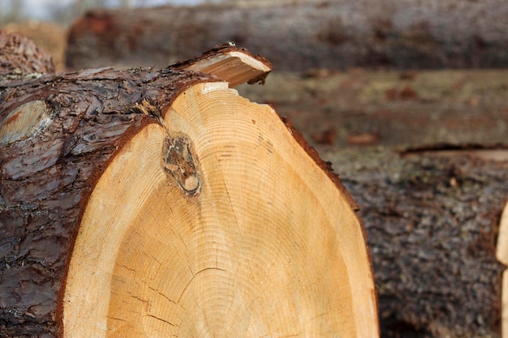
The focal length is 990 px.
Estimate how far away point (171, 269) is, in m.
1.161
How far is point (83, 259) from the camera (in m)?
1.082
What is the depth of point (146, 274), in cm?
113.4
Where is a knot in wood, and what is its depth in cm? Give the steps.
Pixel: (182, 164)
Opposite edges: (169, 136), (194, 194)
Size in the image = sqrt((194 - 169)^2 + (194 - 136)^2) = 63 px
Physical size: about 7.5 cm
Depth = focal length * physical size / size in the image = 990 * 7.5 / 63 = 117.9 cm
